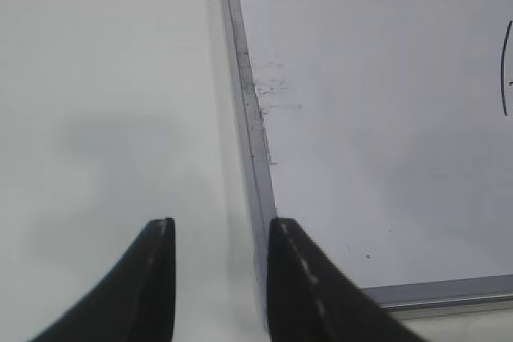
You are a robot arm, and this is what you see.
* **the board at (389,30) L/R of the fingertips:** right
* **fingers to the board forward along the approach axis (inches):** 13.6
